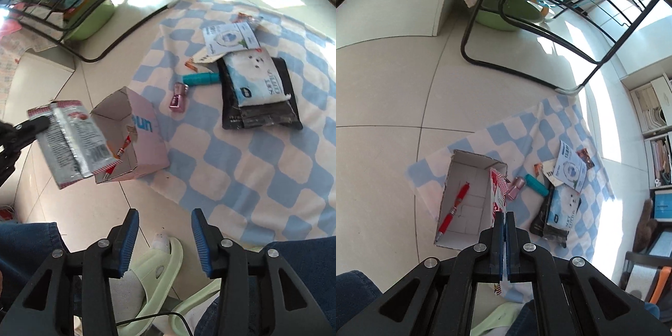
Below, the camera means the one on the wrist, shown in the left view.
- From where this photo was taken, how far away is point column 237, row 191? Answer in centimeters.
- Estimated at 22.5 cm.
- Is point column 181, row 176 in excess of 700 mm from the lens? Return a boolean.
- False
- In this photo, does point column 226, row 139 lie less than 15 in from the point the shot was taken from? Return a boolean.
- True
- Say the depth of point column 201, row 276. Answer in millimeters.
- 243 mm.
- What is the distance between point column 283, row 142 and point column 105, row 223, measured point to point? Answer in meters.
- Roughly 0.395 m.
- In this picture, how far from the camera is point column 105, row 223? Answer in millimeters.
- About 340 mm.
